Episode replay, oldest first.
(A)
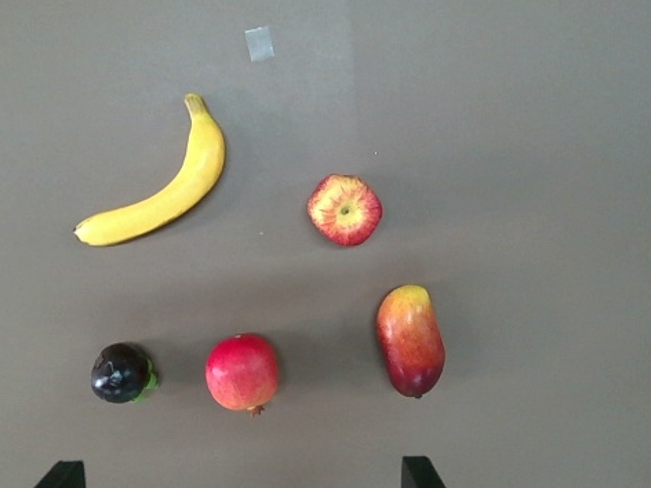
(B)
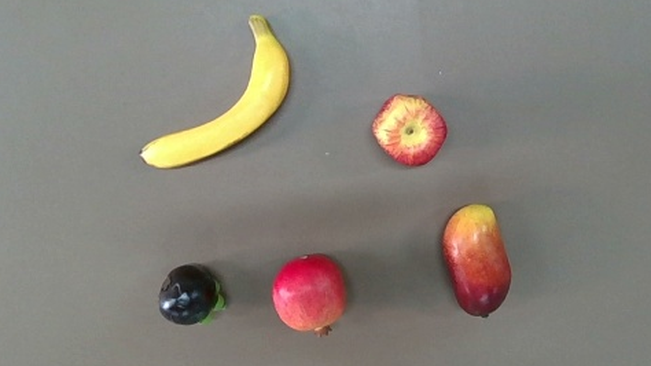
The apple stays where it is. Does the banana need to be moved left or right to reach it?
Right.

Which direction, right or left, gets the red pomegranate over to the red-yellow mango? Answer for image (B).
Right.

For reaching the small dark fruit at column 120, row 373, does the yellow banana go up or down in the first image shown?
Down.

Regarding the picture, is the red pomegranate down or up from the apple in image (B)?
Down.

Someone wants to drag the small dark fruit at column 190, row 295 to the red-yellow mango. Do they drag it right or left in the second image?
Right.

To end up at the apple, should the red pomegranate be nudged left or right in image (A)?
Right.

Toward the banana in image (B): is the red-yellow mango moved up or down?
Up.

